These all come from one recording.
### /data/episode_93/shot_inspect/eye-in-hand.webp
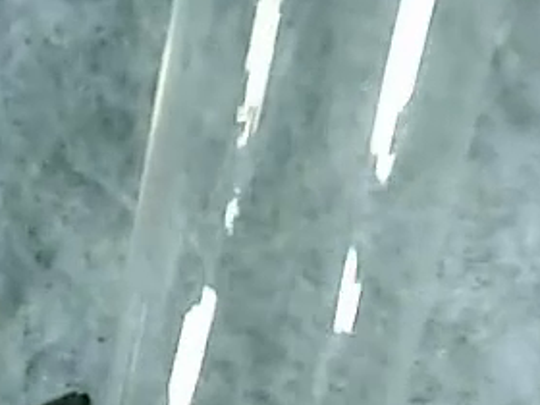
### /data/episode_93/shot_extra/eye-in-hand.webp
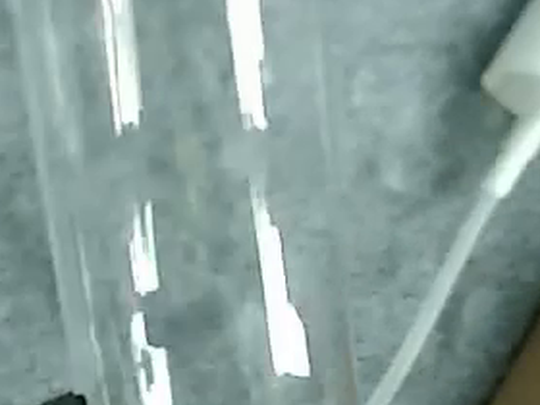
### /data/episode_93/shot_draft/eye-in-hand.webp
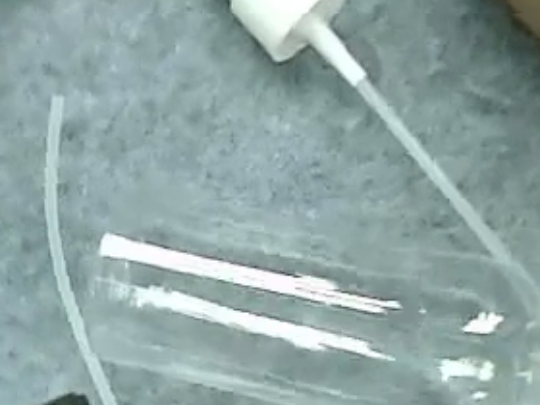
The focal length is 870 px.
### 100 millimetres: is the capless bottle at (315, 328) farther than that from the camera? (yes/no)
yes

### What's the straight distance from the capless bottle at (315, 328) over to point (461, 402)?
Estimated: 38 millimetres.

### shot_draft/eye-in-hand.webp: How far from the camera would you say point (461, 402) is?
I'd say 210 millimetres.

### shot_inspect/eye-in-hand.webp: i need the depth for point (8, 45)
About 129 millimetres.

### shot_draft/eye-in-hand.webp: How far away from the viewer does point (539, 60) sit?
The camera is 213 millimetres from point (539, 60).

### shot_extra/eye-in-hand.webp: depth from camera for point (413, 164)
About 161 millimetres.

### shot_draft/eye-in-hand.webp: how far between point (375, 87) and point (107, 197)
My estimate is 72 millimetres.

